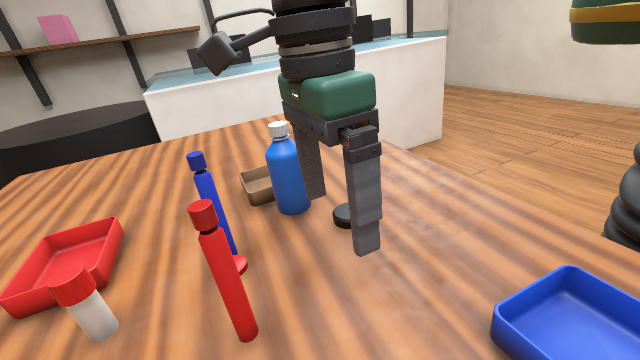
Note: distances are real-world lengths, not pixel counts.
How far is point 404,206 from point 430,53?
2251 mm

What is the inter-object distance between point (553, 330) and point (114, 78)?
12.296 feet

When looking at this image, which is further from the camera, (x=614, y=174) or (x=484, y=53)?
(x=484, y=53)

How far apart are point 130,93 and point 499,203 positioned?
3611 mm

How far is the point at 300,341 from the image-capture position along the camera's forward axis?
0.271 m

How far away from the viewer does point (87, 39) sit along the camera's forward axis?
2.793m

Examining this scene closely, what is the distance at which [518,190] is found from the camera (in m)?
1.791

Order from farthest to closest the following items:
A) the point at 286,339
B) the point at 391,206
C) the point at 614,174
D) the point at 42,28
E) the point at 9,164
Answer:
the point at 42,28, the point at 614,174, the point at 9,164, the point at 391,206, the point at 286,339

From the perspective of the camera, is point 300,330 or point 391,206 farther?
point 391,206

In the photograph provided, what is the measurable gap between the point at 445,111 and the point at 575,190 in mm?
1885

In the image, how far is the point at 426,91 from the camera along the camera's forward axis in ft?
7.939

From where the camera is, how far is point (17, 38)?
2607 mm

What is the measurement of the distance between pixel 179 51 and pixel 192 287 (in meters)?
3.415

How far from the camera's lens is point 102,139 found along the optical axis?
1.655m

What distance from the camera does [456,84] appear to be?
4449mm

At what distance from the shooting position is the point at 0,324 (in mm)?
341

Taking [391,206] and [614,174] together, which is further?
[614,174]

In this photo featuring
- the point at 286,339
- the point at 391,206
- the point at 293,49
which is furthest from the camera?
the point at 391,206

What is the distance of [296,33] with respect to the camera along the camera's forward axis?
216 millimetres

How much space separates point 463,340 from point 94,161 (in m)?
1.020

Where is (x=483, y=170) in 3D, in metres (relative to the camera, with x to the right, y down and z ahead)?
(1.150, -0.067, 2.066)

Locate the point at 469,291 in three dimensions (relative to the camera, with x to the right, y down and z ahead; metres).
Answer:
(0.149, 0.111, 0.293)

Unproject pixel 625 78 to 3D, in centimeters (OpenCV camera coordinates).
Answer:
(280.3, -93.1, 269.5)
